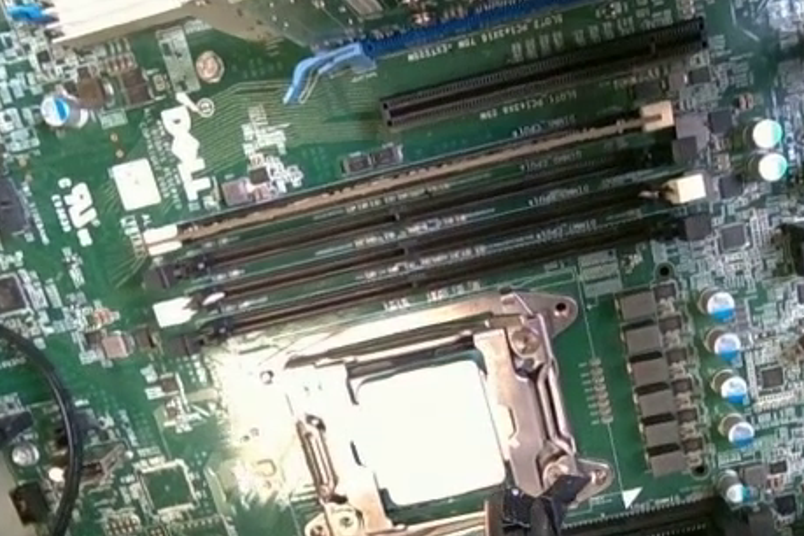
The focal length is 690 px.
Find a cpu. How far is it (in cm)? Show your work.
Position in the image: (423, 428)
Endpoints: (360, 453), (492, 417)
Size in the image = √((492 − 360)² + (453 − 417)²) = 137 px
Physical size ≈ 4.3 cm
Distance = focal length × physical size ÷ size in the image = 690 × 4.3 ÷ 137 = 21.7 cm
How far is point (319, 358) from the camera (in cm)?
21.1
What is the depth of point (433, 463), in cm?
21.4
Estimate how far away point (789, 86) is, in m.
0.192
